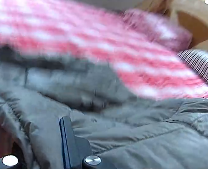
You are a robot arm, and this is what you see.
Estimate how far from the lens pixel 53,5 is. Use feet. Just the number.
4.3
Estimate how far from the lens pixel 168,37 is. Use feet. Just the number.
5.0
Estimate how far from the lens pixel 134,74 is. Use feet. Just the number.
2.7
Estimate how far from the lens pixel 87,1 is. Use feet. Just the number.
8.1
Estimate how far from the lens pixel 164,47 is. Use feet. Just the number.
5.0
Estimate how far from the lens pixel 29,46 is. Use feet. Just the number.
2.1
